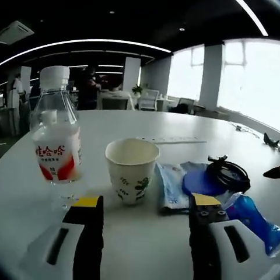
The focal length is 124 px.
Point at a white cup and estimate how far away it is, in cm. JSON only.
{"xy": [131, 170], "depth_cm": 12.7}
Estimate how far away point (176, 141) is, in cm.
41.4
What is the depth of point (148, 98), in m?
3.083
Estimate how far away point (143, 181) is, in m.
0.143
